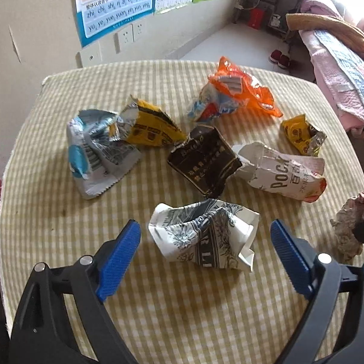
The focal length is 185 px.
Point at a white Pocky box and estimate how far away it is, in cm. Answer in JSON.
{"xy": [282, 174], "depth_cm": 15.5}
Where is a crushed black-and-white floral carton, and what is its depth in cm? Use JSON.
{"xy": [204, 234], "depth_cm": 12.1}
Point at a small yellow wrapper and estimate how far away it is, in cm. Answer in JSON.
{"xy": [302, 133], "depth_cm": 20.4}
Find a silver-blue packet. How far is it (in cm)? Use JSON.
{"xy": [97, 151], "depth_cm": 14.3}
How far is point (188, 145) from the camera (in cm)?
15.2
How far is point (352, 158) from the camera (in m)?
0.24
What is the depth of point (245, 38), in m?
1.40
